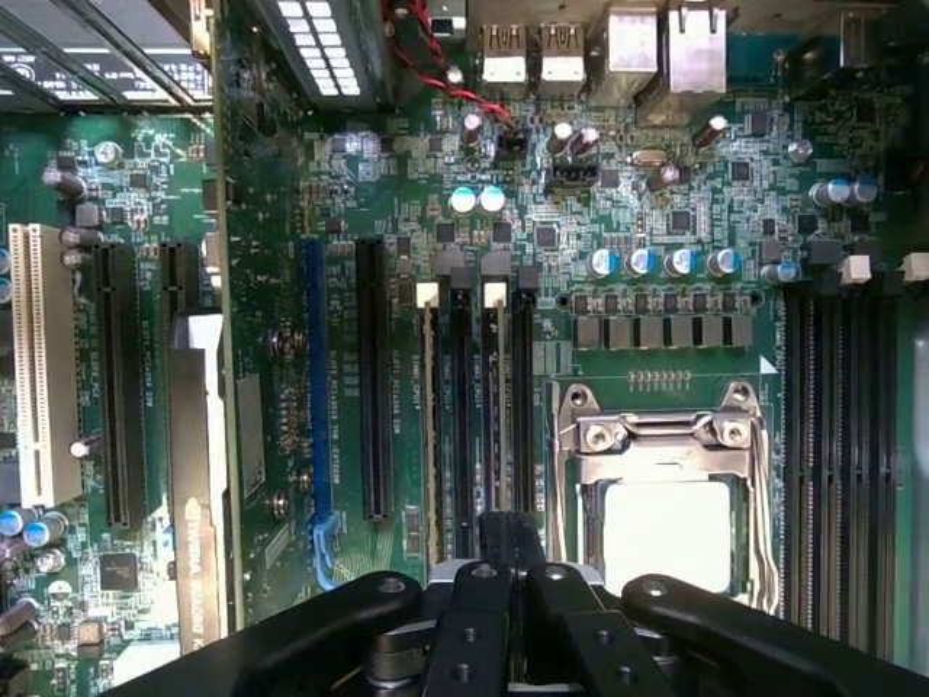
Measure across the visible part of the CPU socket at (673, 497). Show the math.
True size: about 7.4 cm
Edges: (554, 500), (769, 496)
Size in the image = sqrt((769 - 554)^2 + (500 - 496)^2) = 215 px
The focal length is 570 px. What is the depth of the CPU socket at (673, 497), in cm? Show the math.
Distance = focal length * true size / size in the image = 570 * 7.4 / 215 = 19.6 cm
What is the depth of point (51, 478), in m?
0.172
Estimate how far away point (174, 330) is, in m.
0.121
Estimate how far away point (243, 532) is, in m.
0.122
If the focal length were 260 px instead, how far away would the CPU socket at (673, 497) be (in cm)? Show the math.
Distance = focal length * true size / size in the image = 260 * 7.4 / 215 = 8.9 cm
